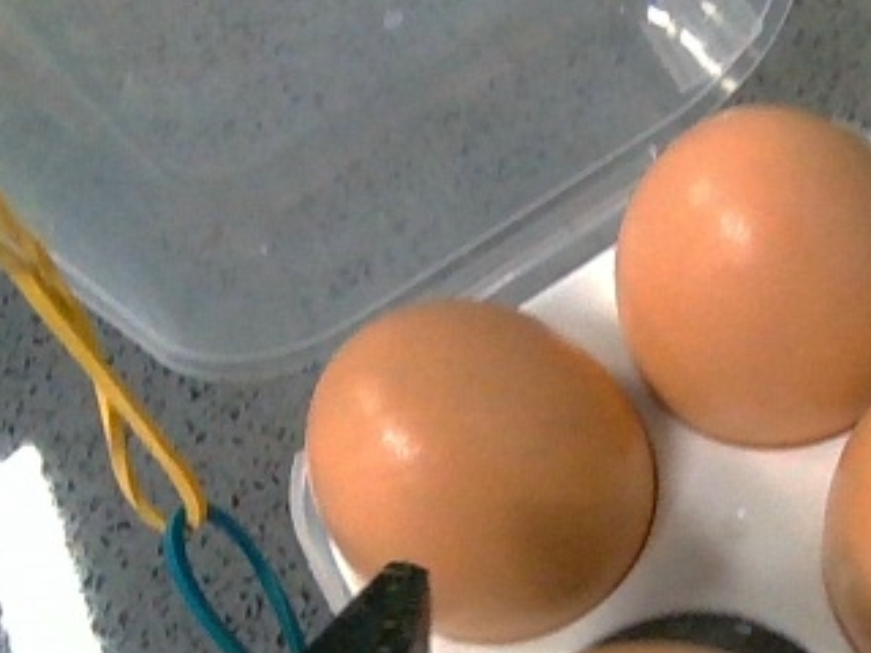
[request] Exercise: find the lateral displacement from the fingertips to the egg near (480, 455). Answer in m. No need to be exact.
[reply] left by 0.02 meters
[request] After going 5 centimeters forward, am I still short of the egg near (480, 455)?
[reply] no
